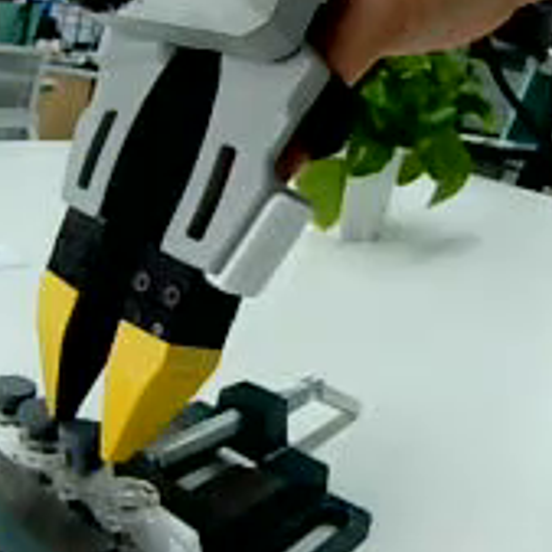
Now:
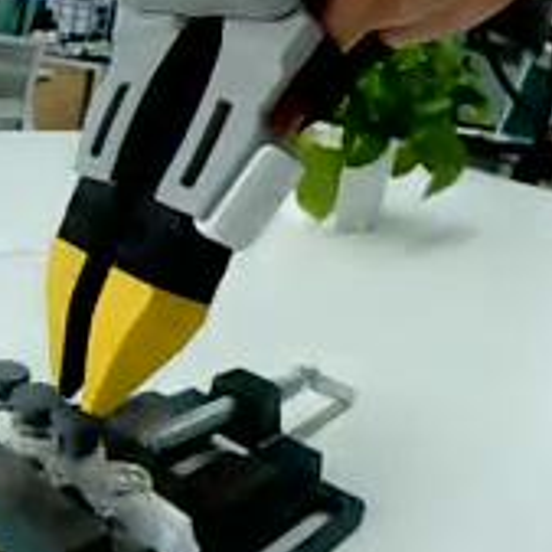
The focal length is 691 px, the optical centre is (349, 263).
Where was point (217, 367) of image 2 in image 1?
[223, 380]
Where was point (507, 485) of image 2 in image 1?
[514, 495]
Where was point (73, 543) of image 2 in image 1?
out of view
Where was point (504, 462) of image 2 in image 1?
[510, 472]
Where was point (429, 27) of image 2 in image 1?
[433, 44]
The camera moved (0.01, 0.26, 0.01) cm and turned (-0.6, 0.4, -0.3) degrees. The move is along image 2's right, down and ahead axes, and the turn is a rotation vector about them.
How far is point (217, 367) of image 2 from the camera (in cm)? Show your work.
Match in image 1: (223, 380)
Lens distortion: small
Without the rotation = (223, 380) rotated by (0.6, -0.4, 0.3) degrees = (218, 372)
Disparity in y = 372 - 367 = 5 px, too small to triangulate
Depth ≈ 41.9 cm
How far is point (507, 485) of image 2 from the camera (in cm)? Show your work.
Match in image 1: (514, 495)
Lens distortion: too large to triangulate
Depth ≈ 34.8 cm
